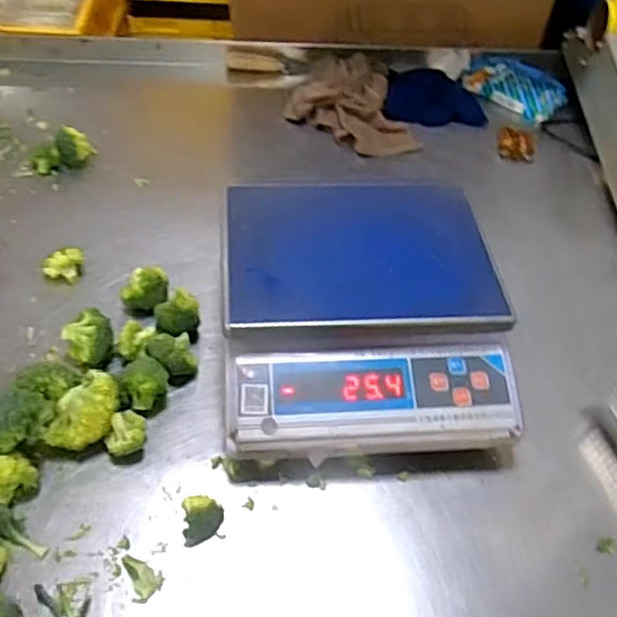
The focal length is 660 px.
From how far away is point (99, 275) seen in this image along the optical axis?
0.765 metres

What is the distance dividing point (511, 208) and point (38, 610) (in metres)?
0.745

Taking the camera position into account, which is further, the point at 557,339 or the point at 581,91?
the point at 581,91

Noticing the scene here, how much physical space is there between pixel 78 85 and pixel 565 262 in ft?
2.491

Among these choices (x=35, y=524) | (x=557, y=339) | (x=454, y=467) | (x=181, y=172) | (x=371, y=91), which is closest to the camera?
(x=35, y=524)

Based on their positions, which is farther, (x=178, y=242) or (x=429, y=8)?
(x=429, y=8)

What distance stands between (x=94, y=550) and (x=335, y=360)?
26.8 cm

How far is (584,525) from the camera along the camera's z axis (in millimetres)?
603

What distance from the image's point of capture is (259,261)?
645 mm

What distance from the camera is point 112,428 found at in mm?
604

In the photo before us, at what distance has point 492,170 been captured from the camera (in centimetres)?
96.6

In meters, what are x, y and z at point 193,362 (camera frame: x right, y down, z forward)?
(-0.119, 0.056, 0.678)

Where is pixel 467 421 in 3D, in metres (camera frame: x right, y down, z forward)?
(0.148, 0.105, 0.610)

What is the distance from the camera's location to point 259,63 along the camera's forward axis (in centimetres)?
107.4

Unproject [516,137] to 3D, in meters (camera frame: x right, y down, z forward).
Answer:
(0.314, -0.257, 0.989)

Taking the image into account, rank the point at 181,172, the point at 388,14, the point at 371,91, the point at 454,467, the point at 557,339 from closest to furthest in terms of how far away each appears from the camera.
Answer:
the point at 454,467 → the point at 557,339 → the point at 181,172 → the point at 371,91 → the point at 388,14

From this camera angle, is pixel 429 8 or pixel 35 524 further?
pixel 429 8

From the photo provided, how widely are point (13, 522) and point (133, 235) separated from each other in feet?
1.197

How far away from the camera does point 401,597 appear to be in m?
0.547

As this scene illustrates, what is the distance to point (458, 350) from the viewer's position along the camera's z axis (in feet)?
2.086

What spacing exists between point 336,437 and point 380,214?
24.7 centimetres

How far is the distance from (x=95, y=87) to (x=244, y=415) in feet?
2.161

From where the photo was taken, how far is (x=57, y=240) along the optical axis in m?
0.793
